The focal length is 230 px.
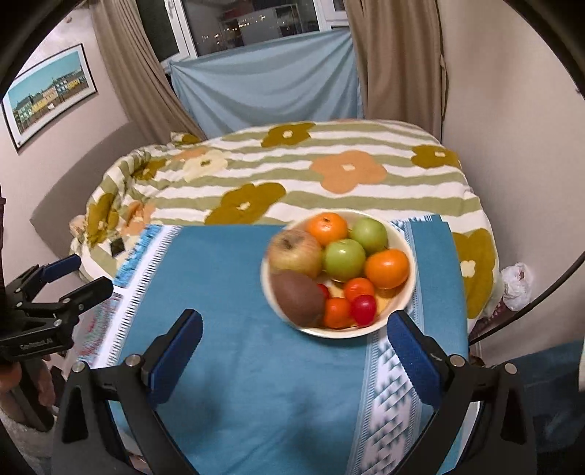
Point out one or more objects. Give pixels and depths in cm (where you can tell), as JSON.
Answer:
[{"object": "large apple", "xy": [294, 252], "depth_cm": 26.4}, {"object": "small red fruit", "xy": [364, 309], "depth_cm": 22.4}, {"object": "patterned band", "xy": [388, 380]}, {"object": "kiwi", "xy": [298, 298], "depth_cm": 23.0}, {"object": "cream bowl", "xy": [408, 252], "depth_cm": 27.1}]

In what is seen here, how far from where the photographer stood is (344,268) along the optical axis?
264 millimetres

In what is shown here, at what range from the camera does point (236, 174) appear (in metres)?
0.927

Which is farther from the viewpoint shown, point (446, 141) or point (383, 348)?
point (446, 141)

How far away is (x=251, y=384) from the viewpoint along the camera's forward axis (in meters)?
0.234

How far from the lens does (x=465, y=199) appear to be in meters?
0.552

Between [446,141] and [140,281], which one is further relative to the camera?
[446,141]

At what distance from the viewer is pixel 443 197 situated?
587mm

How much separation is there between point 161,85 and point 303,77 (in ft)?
3.326

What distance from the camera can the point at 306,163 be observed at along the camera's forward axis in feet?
2.781

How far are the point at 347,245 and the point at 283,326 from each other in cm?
13.0

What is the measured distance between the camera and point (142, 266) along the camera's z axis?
401 millimetres

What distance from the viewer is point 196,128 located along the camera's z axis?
1436 millimetres

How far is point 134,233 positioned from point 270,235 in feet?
2.704

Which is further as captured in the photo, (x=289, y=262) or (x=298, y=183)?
(x=298, y=183)

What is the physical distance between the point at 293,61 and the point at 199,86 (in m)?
0.691

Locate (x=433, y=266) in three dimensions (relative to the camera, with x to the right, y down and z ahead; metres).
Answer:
(0.202, 0.023, 0.279)

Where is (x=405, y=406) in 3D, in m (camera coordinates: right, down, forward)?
(0.125, 0.175, 0.182)
